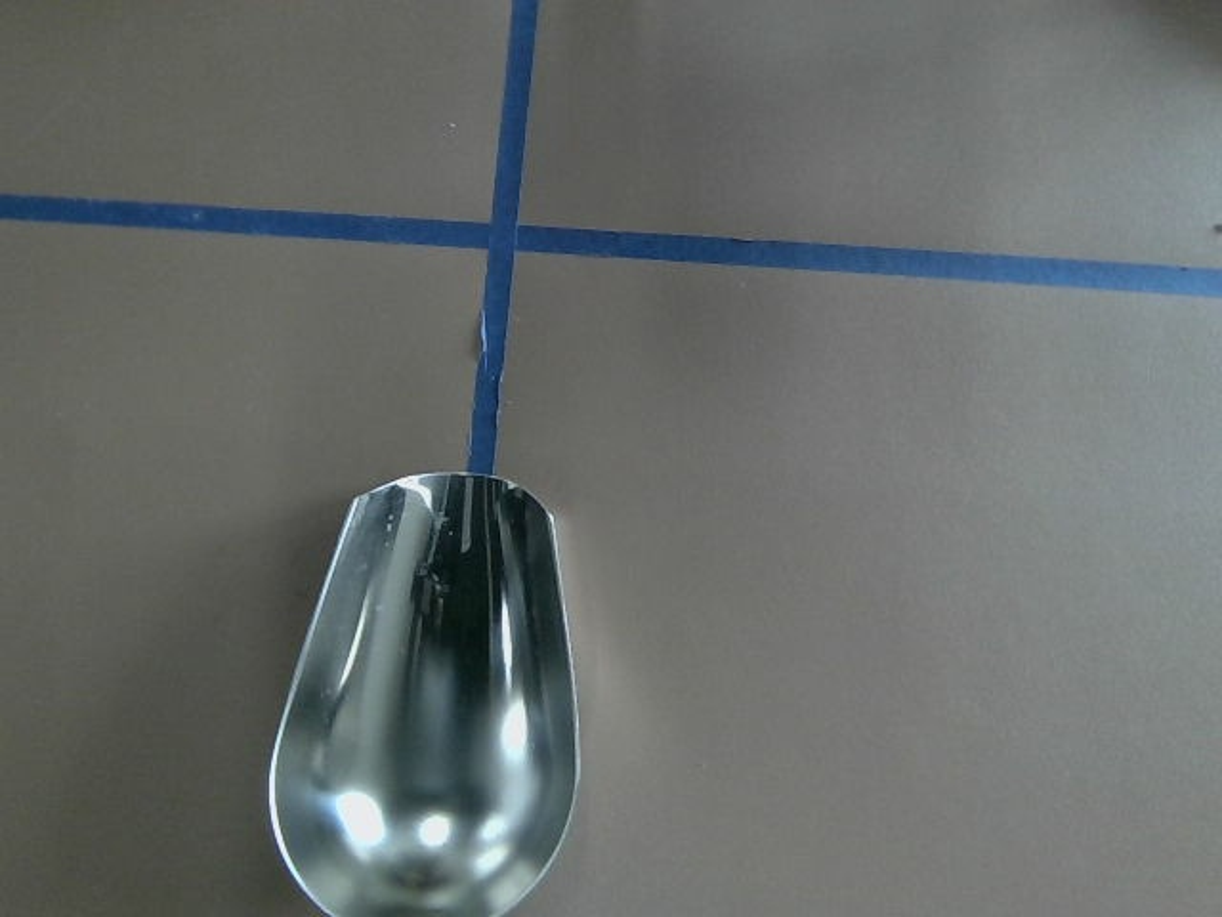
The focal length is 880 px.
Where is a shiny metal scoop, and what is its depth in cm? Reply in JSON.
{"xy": [426, 755], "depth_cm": 29.3}
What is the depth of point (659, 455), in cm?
32.2
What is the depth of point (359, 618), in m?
0.304
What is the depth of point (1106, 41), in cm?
32.3
